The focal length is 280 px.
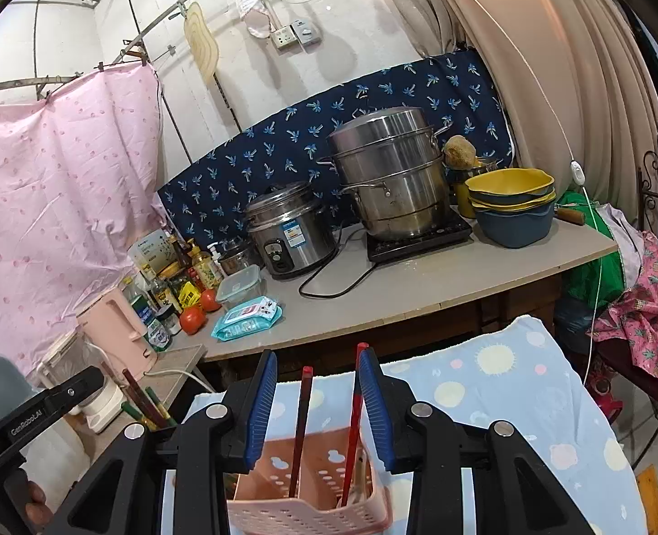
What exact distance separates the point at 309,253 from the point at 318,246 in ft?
0.13

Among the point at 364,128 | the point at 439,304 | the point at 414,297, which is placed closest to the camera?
the point at 439,304

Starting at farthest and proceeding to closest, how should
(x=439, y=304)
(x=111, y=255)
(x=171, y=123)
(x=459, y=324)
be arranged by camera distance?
1. (x=171, y=123)
2. (x=111, y=255)
3. (x=459, y=324)
4. (x=439, y=304)

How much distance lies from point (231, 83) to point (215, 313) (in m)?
0.95

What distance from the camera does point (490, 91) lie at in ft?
2.34

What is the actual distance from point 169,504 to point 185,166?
128.2cm

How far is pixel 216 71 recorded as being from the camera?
937 mm

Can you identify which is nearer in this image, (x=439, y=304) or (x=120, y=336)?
(x=439, y=304)

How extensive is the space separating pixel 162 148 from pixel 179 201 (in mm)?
313

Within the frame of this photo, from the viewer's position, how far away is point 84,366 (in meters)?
0.47

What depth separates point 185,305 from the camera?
94.3cm

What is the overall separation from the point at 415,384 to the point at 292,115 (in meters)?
0.93

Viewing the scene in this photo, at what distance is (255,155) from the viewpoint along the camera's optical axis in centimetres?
99.0

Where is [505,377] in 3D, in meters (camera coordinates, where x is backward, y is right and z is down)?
(-0.322, 0.254, 0.151)

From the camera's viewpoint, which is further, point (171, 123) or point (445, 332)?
point (171, 123)

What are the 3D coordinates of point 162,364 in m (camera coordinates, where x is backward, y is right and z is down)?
(-0.617, -0.441, 0.251)

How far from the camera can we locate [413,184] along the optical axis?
0.63 m

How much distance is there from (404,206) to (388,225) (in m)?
0.07

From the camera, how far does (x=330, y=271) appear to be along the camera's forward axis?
810mm

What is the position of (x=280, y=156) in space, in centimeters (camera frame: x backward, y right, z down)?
(-98.4, -17.6, -41.6)

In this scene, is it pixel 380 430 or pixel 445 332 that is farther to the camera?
pixel 445 332

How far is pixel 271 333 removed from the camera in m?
0.63

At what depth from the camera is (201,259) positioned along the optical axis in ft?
3.29
